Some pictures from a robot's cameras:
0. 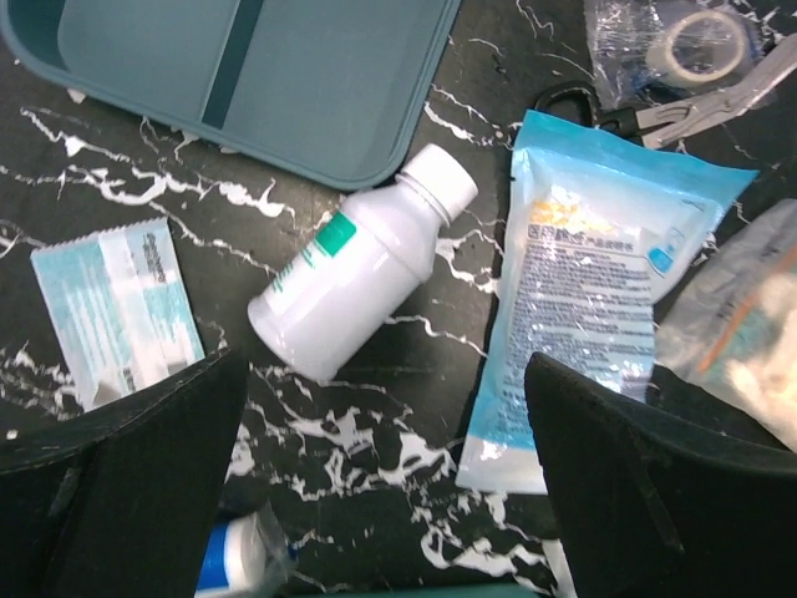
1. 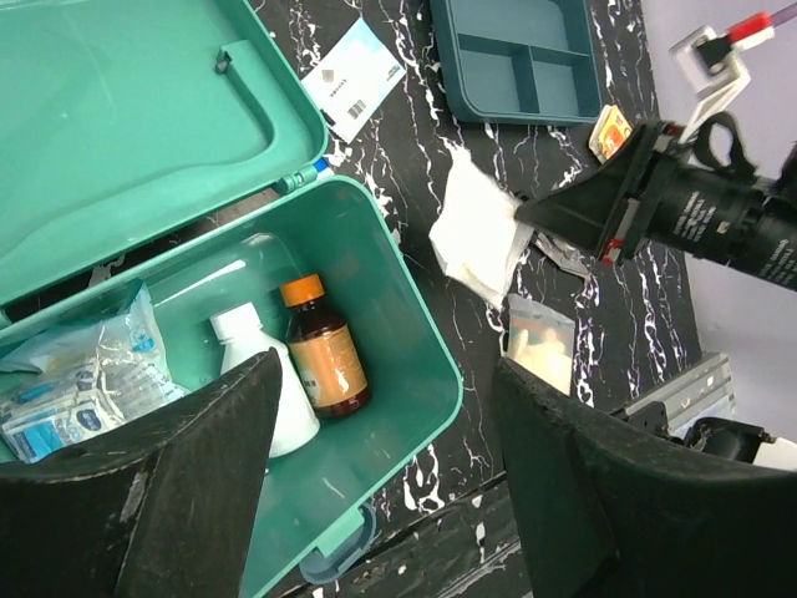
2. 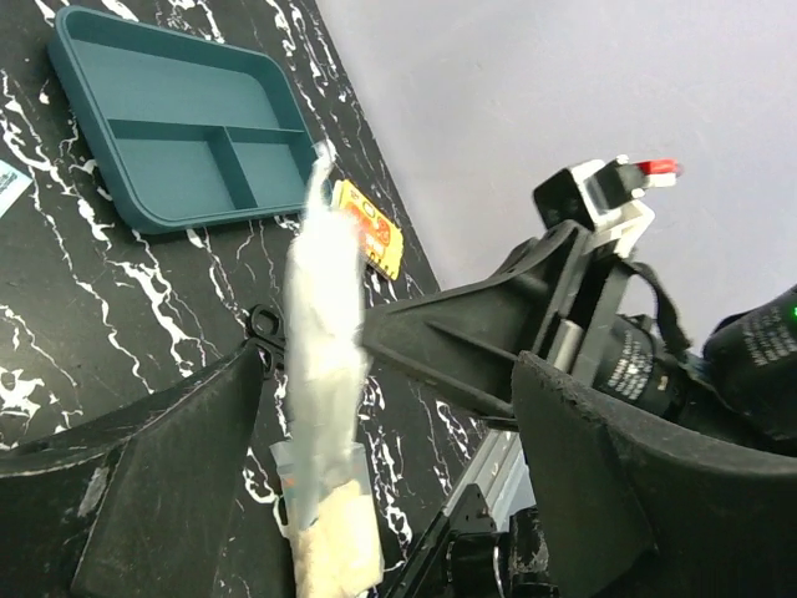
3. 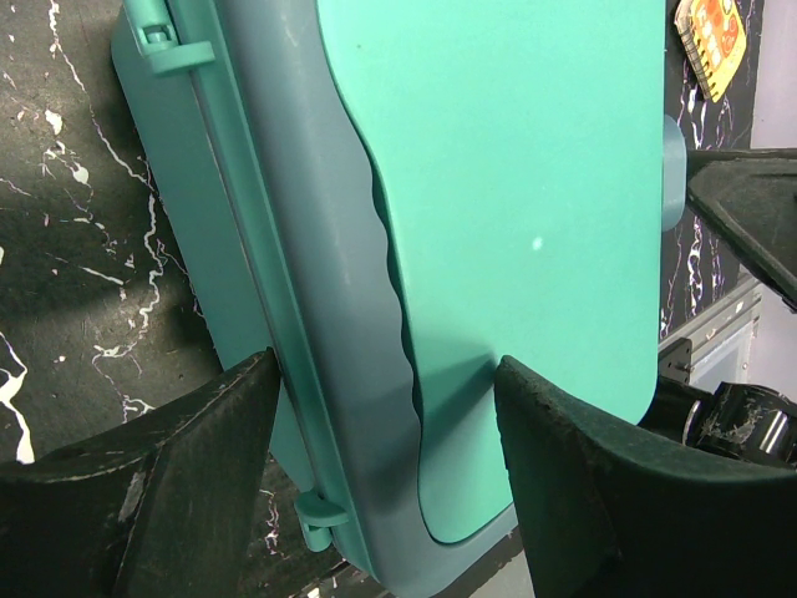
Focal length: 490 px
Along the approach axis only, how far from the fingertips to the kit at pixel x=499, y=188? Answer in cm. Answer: ~2.8 centimeters
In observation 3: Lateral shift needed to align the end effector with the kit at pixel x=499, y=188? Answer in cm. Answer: 3.2 centimeters right
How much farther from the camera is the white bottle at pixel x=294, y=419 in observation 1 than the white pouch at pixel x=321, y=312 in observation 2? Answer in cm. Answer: 19.1 centimeters
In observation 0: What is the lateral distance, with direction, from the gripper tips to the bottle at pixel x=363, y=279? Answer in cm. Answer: 0.8 centimeters left
